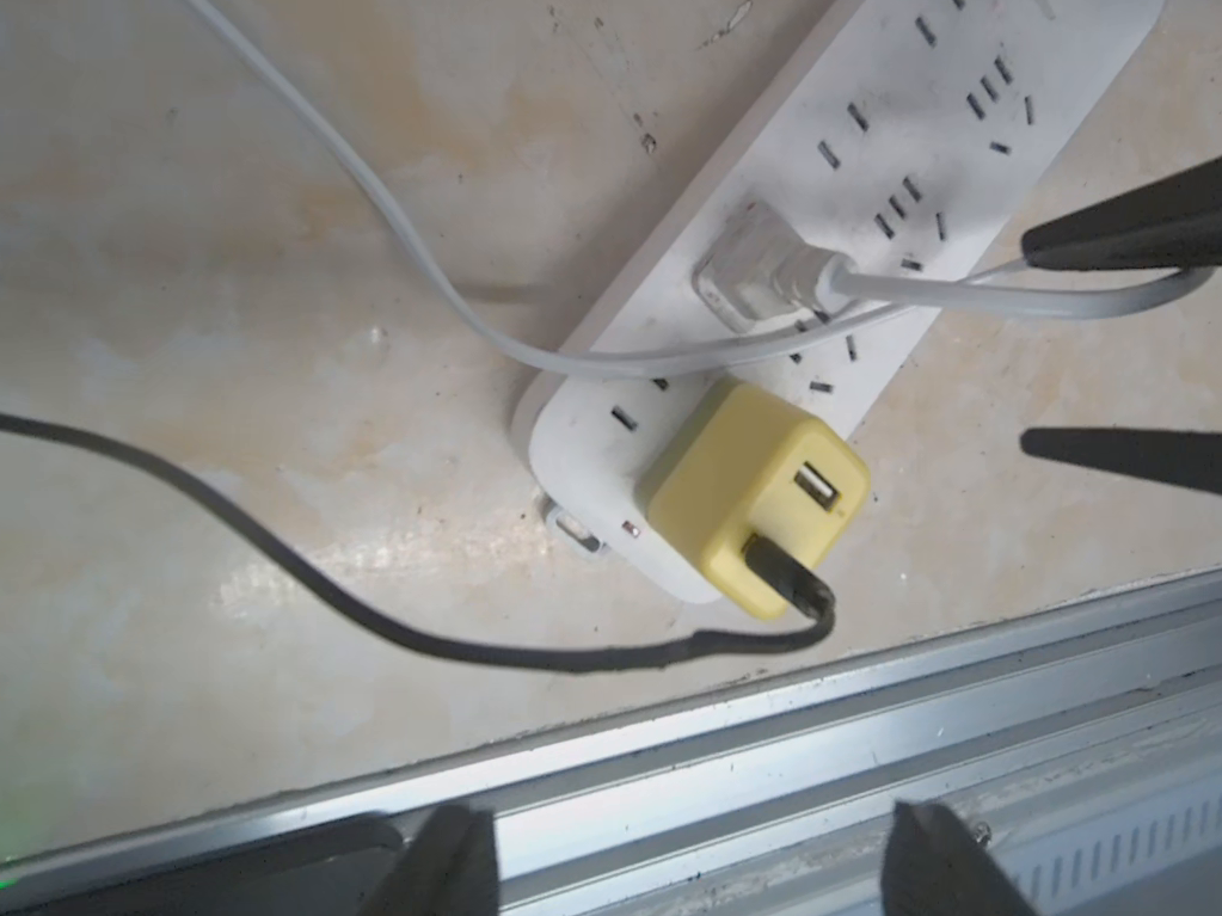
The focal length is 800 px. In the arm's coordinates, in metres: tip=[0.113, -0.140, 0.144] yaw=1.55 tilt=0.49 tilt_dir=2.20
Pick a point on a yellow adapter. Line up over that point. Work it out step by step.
Yellow adapter: at (756, 474)
Going straight down, the gripper lands at: (465, 467)
Gap right in the picture ≈ 0.053 m
Gap up in the picture ≈ 0.010 m
Picture right, in the arm's axes = (cos(yaw), sin(yaw)) = (cos(1.55), sin(1.55)) = (0.021, 1.000)
Picture up, in the arm's axes = (-sin(yaw), cos(yaw)) = (-1.000, 0.021)
Move = gap right * picture right + gap up * picture up = 0.053 * (0.021, 1.000) + 0.010 * (-1.000, 0.021) = (-0.009, 0.053) m
Goal = tip + move = (0.113, -0.140) + (-0.009, 0.053) = (0.104, -0.087) m
Length of the move = sqrt((-0.009)^2 + 0.053^2) = 0.054 m
Lined up before moving (within 0.02 m)? 0.054 >= 0.02, so no
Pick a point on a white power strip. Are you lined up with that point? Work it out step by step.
White power strip: at (916, 116)
Going straight down, the gripper lands at: (465, 467)
Gap right in the picture ≈ 0.124 m
Gap up in the picture ≈ 0.088 m
Picture right, in the arm's axes = (cos(yaw), sin(yaw)) = (cos(1.55), sin(1.55)) = (0.021, 1.000)
Picture up, in the arm's axes = (-sin(yaw), cos(yaw)) = (-1.000, 0.021)
Move = gap right * picture right + gap up * picture up = 0.124 * (0.021, 1.000) + 0.088 * (-1.000, 0.021) = (-0.085, 0.126) m
Goal = tip + move = (0.113, -0.140) + (-0.085, 0.126) = (0.028, -0.014) m
Length of the move = sqrt((-0.085)^2 + 0.126^2) = 0.152 m
Lined up (within 0.02 m)? 0.152 >= 0.02, so no
